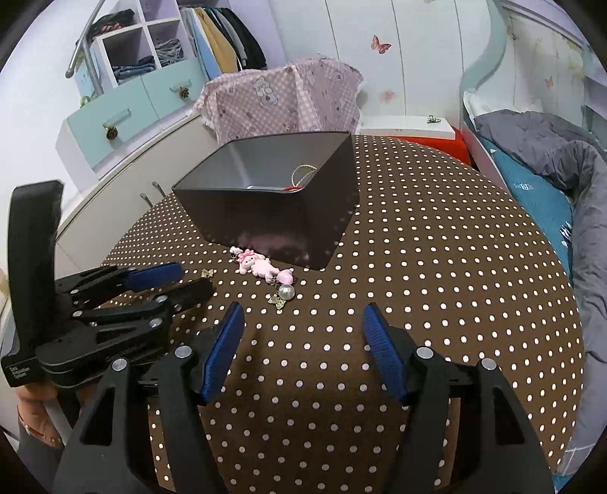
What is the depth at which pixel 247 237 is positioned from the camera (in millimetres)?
180

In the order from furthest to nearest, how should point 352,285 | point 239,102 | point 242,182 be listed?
point 239,102 > point 242,182 > point 352,285

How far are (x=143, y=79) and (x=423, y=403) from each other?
3.734 ft

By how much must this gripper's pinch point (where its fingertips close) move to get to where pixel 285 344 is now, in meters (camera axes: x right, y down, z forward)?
(-0.012, 0.021, 0.005)

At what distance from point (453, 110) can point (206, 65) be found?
1.429m

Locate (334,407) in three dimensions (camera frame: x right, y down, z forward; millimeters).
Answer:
(17, 82, 102)

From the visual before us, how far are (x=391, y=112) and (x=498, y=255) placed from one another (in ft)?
4.806

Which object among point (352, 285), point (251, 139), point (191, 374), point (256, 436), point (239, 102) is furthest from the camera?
point (239, 102)

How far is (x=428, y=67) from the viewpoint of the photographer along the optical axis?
36.31 inches

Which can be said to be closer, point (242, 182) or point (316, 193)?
point (316, 193)

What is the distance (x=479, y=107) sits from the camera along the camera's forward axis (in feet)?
2.753

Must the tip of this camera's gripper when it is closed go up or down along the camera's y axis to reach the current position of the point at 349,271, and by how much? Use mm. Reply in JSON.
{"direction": "up", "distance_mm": 21}

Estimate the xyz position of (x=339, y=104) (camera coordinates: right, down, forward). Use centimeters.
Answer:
(18.2, -72.0, 101.1)

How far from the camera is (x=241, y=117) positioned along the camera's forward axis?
873mm

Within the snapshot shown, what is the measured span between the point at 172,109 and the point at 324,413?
1136mm

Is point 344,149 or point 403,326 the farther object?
point 344,149

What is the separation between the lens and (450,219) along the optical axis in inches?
6.74

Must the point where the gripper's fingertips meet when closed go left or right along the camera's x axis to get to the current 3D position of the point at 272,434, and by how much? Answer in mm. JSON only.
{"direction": "left", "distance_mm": 18}

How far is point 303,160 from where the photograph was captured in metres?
0.212

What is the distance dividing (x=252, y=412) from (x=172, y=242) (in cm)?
21.1

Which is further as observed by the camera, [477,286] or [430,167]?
[430,167]

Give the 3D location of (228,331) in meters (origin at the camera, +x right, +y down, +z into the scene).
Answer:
(-0.032, 0.036, 0.093)

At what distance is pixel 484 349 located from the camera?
9.7 centimetres

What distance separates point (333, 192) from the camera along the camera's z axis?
0.156 m

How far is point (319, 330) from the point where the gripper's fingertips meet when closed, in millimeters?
17

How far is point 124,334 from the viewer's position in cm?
8.5

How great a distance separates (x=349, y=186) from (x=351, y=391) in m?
0.144
